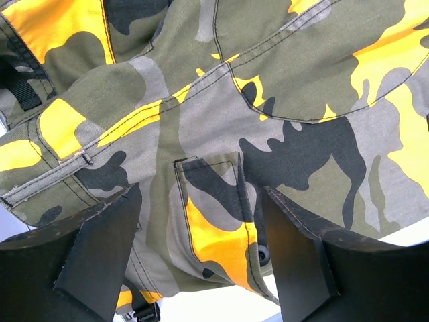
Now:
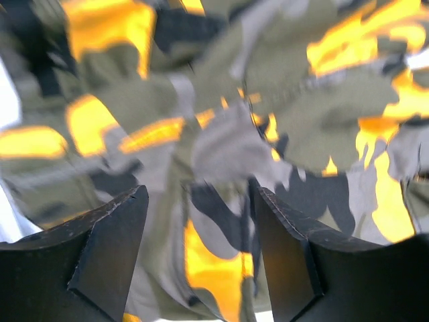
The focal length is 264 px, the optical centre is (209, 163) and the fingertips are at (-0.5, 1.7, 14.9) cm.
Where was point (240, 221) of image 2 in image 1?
[237, 191]
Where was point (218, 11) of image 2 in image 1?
out of view
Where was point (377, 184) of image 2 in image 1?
[400, 122]
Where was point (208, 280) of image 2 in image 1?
[215, 253]
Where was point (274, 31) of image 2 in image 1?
out of view
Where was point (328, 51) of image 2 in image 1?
out of view
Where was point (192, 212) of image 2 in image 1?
[189, 190]
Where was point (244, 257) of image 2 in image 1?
[247, 227]
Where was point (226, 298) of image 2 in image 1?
[234, 267]
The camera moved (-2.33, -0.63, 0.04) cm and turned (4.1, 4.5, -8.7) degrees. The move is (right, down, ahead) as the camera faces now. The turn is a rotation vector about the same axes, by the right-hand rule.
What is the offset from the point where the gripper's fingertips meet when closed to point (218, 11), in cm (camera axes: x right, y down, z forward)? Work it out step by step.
Same point in image 1: out of view, so can't triangulate
Depth ≈ 19.7 cm
Right of the camera ≈ 0.7 cm
Down from the camera ≈ -11.5 cm
From the fingertips = (right, down, depth) - fingertips = (0.7, -11.5, 19.7) - (-0.5, 1.7, 14.9) = (1.2, -13.2, 4.8) cm
Between the fingers? no
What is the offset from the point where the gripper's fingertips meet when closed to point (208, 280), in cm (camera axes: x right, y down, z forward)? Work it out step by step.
Same point in image 1: (215, 253)
Lens distortion: small
With the camera's turn undone = (215, 253) rotated by (-4.1, -4.5, 8.7) degrees = (179, 273)
Disparity in x = 179 - 208 = -29 px
Pixels from centre = 179 - 209 = -30 px
Depth = (focal length * move right - pixels from centre * move ahead) / disparity = (264 * (-2.33) - (-30) * 0.04) / (-29) = (-615.12 - (-1.2)) / (-29) = -613.92 / (-29) = 21.2 cm
Right of the camera = (x - centre x) * depth / focal length = (208 - 209) * 21.2 / 264 = -0.1 cm
Down from the camera = (y - centre y) * depth / focal length = (280 - 163) * 21.2 / 264 = 9.4 cm
From the fingertips = (right, down, depth) - fingertips = (-0.1, 9.4, 21.2) - (-0.5, 1.7, 14.9) = (0.4, 7.7, 6.3) cm
Between the fingers? no
